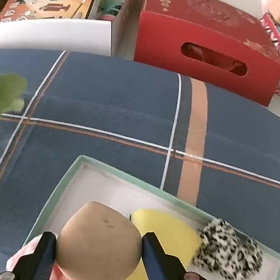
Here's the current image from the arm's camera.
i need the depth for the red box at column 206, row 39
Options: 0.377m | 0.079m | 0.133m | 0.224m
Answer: 0.377m
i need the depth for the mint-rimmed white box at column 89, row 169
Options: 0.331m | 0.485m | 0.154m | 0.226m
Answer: 0.226m
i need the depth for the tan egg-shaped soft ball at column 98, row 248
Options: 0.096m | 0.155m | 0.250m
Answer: 0.096m
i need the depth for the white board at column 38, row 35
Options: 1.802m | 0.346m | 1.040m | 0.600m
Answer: 0.346m
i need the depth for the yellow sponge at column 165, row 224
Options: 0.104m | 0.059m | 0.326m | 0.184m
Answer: 0.184m
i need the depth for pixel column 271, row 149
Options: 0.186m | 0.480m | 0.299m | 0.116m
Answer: 0.299m
